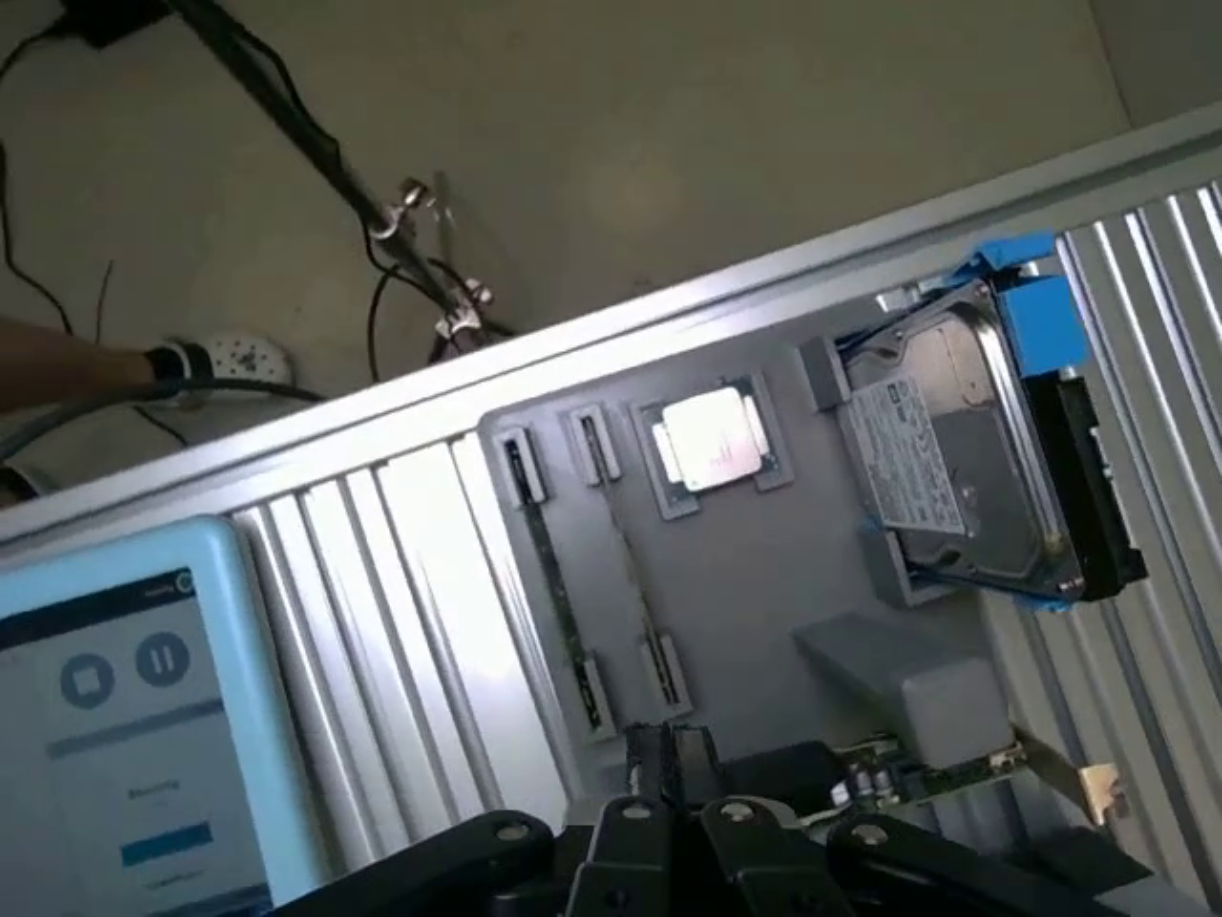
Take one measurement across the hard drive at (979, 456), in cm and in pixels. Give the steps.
Physical size ≈ 10.1 cm
Endpoints: (929, 303), (1025, 593)
Apparent size = √((1025 − 929)² + (593 − 303)²) = 305 px
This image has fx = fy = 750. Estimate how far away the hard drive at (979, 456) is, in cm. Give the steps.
Depth = focal length × physical size / apparent size = 750 × 10.1 / 305 = 24.8 cm
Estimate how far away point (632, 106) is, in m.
1.25
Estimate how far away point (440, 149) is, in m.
1.25
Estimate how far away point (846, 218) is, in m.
1.24
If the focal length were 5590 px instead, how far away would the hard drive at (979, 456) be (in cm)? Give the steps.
Depth = focal length × physical size / apparent size = 5590 × 10.1 / 305 = 185.1 cm
